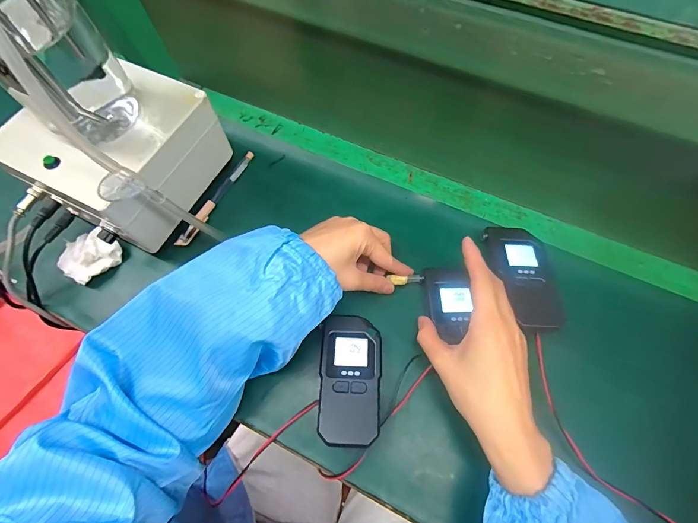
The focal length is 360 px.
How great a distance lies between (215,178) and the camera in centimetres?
43.2

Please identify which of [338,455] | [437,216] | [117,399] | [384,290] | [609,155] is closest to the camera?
[117,399]

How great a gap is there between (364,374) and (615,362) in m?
0.30

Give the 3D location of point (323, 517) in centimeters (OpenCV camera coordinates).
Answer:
(-3.7, 36.8, 51.1)

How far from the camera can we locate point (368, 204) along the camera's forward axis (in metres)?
0.43

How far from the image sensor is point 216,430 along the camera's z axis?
0.32 m

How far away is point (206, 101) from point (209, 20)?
1.972ft

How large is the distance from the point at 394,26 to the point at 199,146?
39.3 cm

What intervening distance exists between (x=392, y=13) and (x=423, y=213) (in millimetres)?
377

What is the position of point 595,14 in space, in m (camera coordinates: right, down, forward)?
(0.371, -0.372, 0.537)

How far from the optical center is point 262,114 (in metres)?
0.49

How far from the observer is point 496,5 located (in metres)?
0.56

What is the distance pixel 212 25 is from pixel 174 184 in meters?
0.64

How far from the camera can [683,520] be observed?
333 mm

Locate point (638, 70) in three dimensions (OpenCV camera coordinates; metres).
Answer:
(0.411, -0.272, 0.507)

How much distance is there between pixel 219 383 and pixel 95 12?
0.42 metres

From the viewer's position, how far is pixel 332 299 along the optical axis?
0.33m

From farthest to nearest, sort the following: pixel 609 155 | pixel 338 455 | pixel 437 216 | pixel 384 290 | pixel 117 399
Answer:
pixel 609 155
pixel 437 216
pixel 384 290
pixel 338 455
pixel 117 399

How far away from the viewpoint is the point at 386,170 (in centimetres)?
44.8

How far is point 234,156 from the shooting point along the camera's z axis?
452mm

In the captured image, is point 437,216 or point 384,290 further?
point 437,216

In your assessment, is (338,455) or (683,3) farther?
(683,3)

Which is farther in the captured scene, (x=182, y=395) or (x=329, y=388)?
(x=329, y=388)
